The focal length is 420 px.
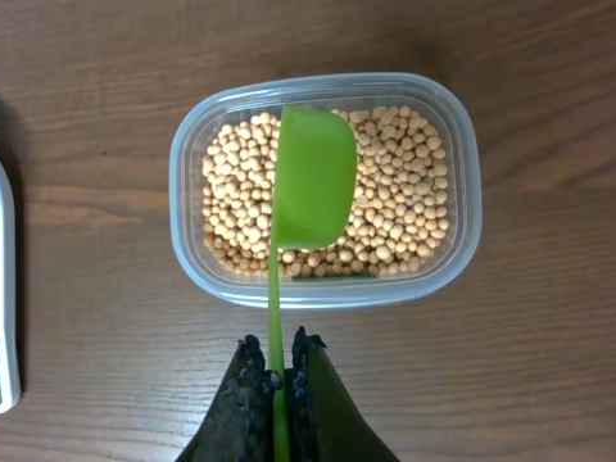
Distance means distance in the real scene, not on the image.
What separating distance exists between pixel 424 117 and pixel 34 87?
0.966 ft

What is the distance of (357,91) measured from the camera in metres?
0.22

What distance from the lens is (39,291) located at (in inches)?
11.80

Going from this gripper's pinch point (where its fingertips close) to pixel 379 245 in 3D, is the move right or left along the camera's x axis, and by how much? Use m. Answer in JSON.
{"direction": "right", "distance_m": 0.048}

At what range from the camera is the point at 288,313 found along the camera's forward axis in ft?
0.94

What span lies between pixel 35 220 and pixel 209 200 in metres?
0.17

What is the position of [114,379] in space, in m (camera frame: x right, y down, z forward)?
(-0.142, 0.109, 0.293)

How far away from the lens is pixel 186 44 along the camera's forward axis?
30.1 centimetres

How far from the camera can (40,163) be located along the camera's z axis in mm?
304

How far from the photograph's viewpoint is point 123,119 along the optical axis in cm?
30.1

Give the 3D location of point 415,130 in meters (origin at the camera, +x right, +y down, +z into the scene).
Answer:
(0.058, -0.055, 0.233)

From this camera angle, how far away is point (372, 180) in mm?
236

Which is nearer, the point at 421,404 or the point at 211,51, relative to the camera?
the point at 421,404

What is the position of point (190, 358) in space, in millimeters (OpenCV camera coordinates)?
(-84, 91, 290)

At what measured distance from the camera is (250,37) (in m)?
0.30

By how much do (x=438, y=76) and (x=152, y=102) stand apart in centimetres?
20.4

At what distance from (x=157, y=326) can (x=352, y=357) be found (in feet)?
0.46

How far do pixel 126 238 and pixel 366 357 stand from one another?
19.1 cm

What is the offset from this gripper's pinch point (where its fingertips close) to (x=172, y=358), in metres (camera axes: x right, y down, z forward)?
(-0.088, 0.057, 0.196)

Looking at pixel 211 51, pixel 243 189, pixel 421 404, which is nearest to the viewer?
pixel 243 189

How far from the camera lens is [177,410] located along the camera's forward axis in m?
0.29

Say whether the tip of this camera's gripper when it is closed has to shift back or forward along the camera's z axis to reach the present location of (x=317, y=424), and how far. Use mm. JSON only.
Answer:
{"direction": "back", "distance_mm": 34}

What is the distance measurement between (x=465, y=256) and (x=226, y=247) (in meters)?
0.13

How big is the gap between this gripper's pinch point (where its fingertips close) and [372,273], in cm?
14.6

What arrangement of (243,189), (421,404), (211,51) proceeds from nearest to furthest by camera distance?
(243,189) → (421,404) → (211,51)

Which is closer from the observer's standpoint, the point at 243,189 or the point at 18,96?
the point at 243,189
